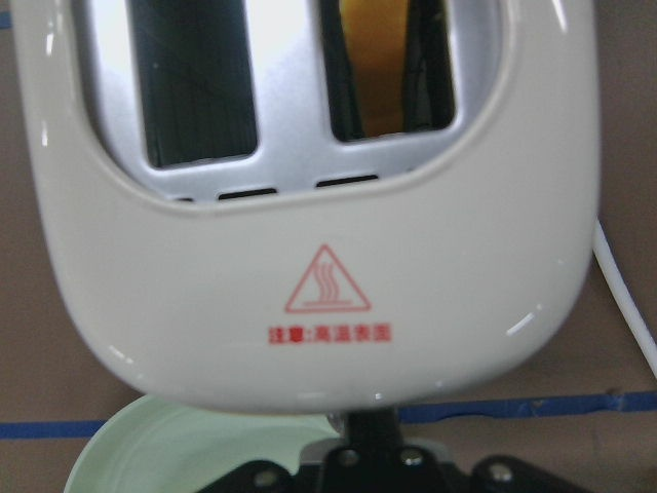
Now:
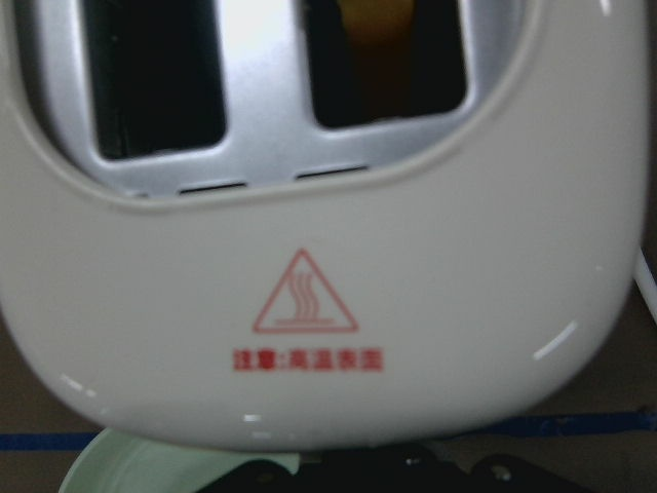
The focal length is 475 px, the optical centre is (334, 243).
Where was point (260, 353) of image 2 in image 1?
[290, 330]
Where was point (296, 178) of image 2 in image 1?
[317, 184]
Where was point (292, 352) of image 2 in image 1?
[317, 328]
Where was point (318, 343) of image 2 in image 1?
[339, 320]
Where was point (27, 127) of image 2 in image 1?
[86, 141]
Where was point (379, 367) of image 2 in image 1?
[388, 338]
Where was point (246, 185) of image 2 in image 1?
[276, 191]
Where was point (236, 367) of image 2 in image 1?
[271, 341]
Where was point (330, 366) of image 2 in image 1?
[348, 338]
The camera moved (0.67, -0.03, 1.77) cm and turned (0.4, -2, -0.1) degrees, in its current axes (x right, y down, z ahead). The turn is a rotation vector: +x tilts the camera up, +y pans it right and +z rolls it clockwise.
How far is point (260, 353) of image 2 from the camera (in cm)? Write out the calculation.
In image 1: (290, 330)
Lens distortion: small
Corrected for the turn = (290, 330) rotated by (-0.4, 2, 0.1) degrees = (306, 333)
Parallax in x = 306 - 260 = 46 px
Pixels from centre = 306 - 334 = -28 px
Depth = (focal length * move right - pixels from centre * move ahead) / parallax = (475 * 0.67 - (-28) * 1.77) / 46 = (318.25 - (-49.56)) / 46 = 367.81 / 46 = 8.0 cm
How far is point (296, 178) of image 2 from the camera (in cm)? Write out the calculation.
In image 1: (317, 184)
Lens distortion: small
Corrected for the turn = (317, 184) rotated by (-0.4, 2, 0.1) degrees = (334, 187)
Parallax in x = 334 - 296 = 38 px
Pixels from centre = 334 - 334 = 0 px
Depth = (focal length * move right - pixels from centre * move ahead) / parallax = (475 * 0.67 - 0 * 1.77) / 38 = (318.25 - 0) / 38 = 318.25 / 38 = 8.4 cm
